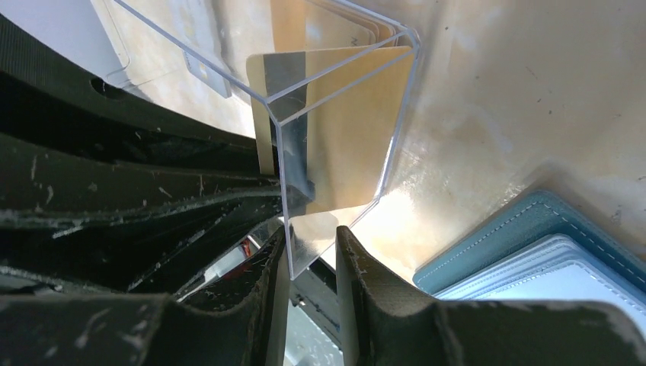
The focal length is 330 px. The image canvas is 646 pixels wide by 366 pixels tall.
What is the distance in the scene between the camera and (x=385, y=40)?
0.110 meters

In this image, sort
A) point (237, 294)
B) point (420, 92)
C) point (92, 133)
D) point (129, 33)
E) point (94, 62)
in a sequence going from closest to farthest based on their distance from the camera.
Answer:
point (237, 294) → point (92, 133) → point (420, 92) → point (129, 33) → point (94, 62)

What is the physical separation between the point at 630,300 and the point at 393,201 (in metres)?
0.094

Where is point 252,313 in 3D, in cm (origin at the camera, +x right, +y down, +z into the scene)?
(-1.3, 2.4, 6.3)

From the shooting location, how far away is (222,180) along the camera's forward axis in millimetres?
112

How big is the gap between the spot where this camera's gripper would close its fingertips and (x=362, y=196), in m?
0.028

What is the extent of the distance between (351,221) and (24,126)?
129mm

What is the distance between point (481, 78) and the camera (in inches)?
3.94

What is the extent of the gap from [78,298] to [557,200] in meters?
0.117

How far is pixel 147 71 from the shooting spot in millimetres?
377

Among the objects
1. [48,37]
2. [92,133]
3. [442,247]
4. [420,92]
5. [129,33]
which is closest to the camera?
[92,133]

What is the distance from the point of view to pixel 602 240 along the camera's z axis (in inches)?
3.70

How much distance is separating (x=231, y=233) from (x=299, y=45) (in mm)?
91

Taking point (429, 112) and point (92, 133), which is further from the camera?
point (429, 112)

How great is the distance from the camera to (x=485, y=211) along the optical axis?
126 millimetres

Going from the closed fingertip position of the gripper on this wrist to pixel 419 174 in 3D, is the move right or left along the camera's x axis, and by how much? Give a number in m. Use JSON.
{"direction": "right", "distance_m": 0.045}

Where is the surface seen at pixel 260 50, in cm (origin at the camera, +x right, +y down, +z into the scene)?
(-3.4, -7.4, 18.0)

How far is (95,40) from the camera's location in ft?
1.539

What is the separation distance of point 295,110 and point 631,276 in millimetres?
107

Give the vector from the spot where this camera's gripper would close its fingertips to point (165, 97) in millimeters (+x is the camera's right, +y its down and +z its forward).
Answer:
(-178, -122, 228)

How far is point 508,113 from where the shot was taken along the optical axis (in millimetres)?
100

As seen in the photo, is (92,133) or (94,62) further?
(94,62)

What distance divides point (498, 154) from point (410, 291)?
0.201 feet

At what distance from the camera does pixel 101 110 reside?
0.314 ft

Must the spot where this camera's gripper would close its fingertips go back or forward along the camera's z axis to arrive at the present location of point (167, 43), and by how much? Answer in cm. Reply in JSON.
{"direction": "forward", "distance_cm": 13.2}

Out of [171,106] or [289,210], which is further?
[171,106]

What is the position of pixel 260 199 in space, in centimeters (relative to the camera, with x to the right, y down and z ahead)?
(-2.4, 0.5, 12.5)
